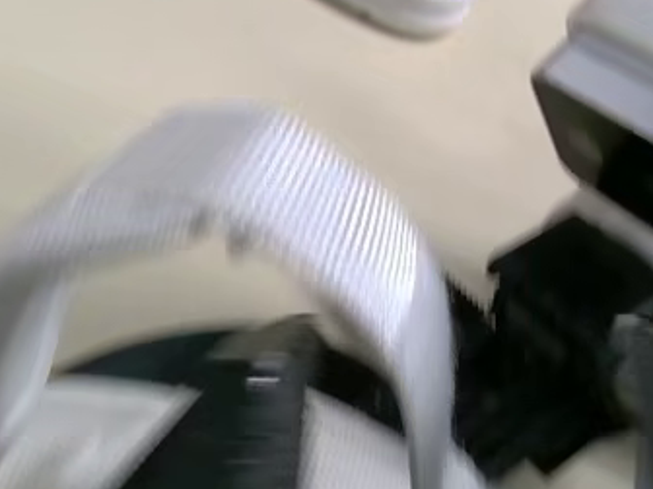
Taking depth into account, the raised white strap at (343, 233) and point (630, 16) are 0.093 m apart.
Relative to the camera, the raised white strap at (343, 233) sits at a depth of 0.084 m.
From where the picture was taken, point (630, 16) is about 0.144 m away.
